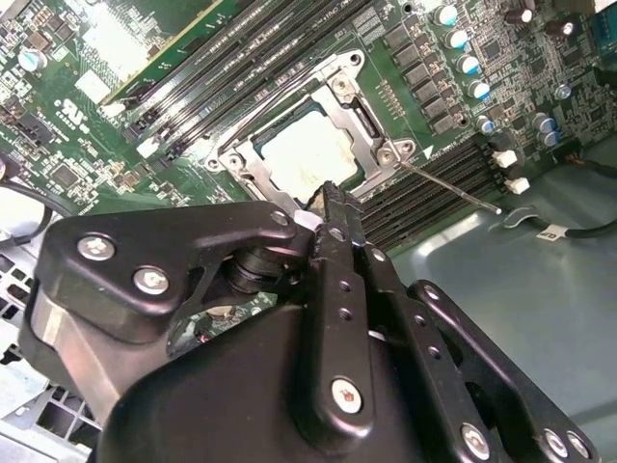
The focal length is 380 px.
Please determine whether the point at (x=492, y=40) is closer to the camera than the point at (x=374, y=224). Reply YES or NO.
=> YES
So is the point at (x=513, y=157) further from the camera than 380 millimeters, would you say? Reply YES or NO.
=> NO
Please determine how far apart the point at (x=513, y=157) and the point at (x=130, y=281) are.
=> 199 millimeters
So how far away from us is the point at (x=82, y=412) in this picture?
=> 242 millimeters
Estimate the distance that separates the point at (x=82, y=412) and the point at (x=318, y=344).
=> 244 millimeters
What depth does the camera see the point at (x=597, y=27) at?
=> 182 millimeters
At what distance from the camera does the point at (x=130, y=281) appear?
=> 67 millimeters
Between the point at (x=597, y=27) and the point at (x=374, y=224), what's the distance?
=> 146 millimeters
